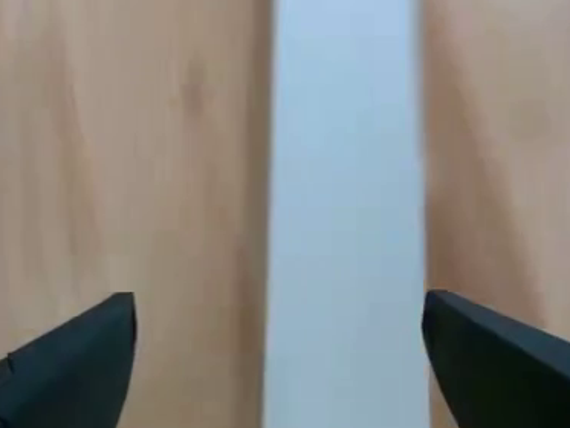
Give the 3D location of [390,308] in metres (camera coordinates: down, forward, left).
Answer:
(0.029, 0.152, -0.032)

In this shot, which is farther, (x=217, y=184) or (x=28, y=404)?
(x=217, y=184)

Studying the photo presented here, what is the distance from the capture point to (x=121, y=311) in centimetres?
9.2

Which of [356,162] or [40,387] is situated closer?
[40,387]

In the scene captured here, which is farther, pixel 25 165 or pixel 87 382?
pixel 25 165

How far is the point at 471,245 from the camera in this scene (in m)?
0.160

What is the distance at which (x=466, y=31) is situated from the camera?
175mm

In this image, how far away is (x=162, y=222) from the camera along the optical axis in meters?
0.157

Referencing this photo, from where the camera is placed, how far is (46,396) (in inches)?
2.47

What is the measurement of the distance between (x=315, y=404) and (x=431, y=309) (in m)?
0.057

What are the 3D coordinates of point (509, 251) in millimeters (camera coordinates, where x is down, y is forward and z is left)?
(12, 161, -70)

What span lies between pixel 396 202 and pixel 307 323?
48mm

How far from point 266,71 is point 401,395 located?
111 mm

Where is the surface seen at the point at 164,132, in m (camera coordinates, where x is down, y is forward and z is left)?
(-0.027, 0.162, 0.040)

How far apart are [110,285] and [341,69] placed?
0.102 metres

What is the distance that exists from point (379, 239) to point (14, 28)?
5.60 inches

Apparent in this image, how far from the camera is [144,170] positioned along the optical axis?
0.524 ft

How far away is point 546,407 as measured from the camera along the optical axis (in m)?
0.073

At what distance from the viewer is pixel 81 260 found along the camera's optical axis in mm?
153

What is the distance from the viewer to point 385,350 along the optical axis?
149 mm

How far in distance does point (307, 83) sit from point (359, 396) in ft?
0.327
